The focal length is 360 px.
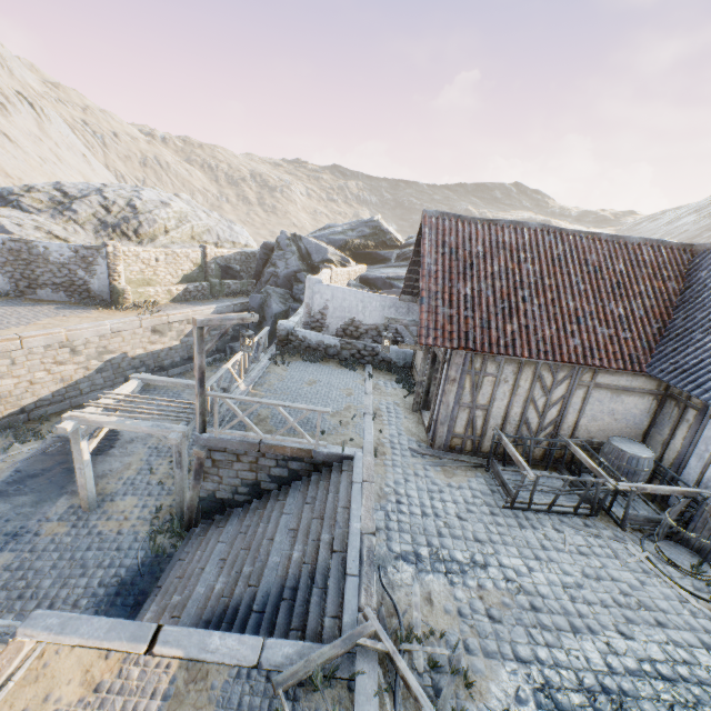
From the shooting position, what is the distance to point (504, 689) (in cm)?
452

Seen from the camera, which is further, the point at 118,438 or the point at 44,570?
the point at 118,438

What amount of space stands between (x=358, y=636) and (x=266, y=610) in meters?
2.05

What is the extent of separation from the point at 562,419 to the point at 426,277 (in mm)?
4970

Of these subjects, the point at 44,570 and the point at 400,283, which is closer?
the point at 44,570

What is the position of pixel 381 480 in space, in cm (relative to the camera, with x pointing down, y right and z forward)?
(284, 59, 809)

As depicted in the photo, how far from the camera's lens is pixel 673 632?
550 cm

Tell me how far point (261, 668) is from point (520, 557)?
4688 mm

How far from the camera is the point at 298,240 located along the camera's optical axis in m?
25.3

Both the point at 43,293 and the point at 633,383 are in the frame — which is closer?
the point at 633,383

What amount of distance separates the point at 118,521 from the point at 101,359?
8771mm

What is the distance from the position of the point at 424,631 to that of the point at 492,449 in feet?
15.4

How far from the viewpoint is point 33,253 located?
17.8 m

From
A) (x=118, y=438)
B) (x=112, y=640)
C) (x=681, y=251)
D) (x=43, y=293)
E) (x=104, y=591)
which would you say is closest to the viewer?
(x=112, y=640)

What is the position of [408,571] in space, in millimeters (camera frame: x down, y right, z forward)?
(3618, 884, 5953)

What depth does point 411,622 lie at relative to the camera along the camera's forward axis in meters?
5.17

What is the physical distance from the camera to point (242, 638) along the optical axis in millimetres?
4719

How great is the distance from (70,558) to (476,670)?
9.74m

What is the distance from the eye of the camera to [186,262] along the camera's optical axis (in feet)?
73.2

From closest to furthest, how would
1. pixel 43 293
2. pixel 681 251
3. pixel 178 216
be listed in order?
pixel 681 251 < pixel 43 293 < pixel 178 216

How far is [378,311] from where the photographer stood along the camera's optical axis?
14.7 m

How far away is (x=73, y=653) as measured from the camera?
4.36 m

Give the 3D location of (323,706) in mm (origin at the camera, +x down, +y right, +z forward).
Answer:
(4109, -371, 4168)
